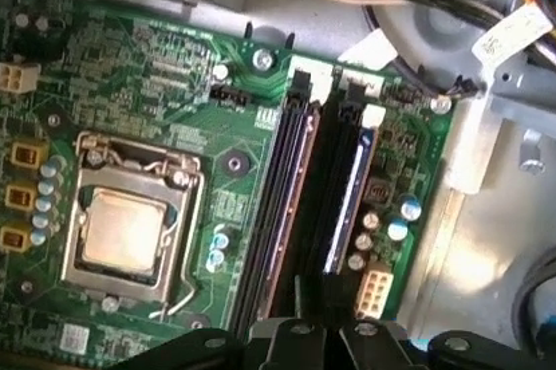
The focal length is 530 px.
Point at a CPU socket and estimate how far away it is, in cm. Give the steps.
Position in the image: (134, 215)
Endpoints: (126, 297), (143, 146)
Apparent span = sqrt((143 - 126)^2 + (297 - 146)^2) = 152 px
Actual span ≈ 6.6 cm
Depth = focal length * actual span / apparent span = 530 * 6.6 / 152 = 23.0 cm
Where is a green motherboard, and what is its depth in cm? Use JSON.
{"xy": [98, 168], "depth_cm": 21.3}
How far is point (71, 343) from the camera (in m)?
0.23
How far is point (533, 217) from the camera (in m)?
0.24
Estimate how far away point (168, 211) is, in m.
0.21
